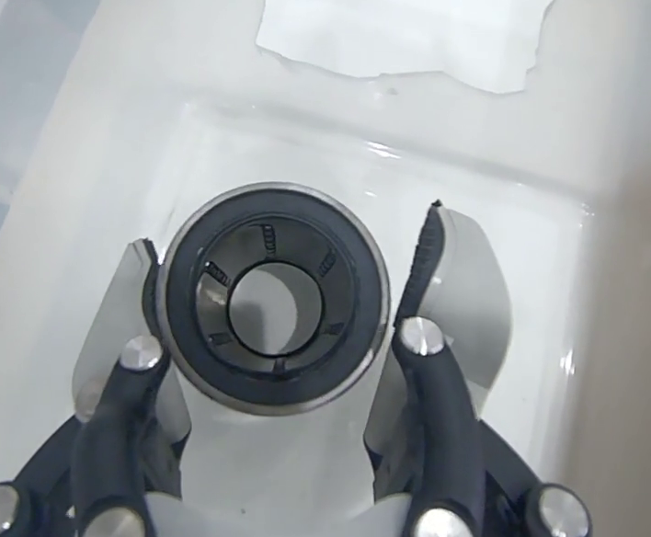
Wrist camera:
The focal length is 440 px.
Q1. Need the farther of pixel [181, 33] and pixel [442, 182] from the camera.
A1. Pixel [442, 182]

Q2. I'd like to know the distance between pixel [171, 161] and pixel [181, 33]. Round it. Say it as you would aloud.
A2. Five centimetres

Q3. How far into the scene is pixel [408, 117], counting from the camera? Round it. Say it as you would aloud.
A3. Sixteen centimetres

